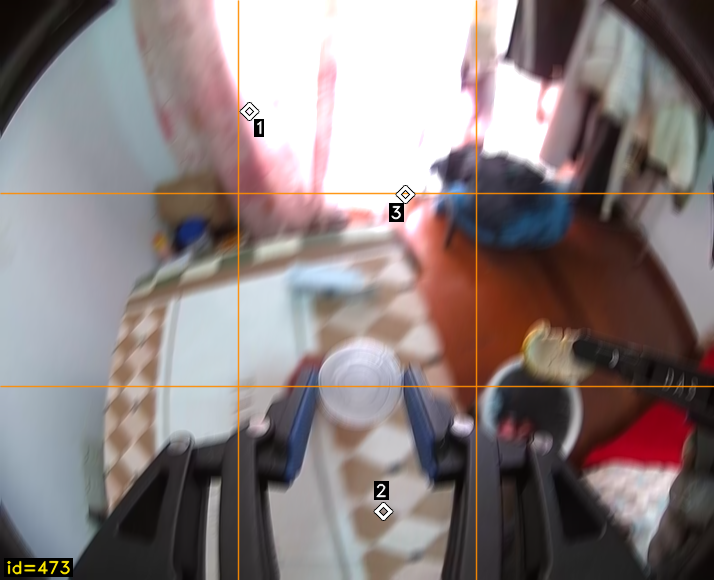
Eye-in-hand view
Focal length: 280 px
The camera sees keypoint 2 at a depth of nine inches.
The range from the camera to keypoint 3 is forty-eight inches.
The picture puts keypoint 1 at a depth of twenty-five inches.
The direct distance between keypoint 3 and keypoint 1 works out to thirty-two inches.
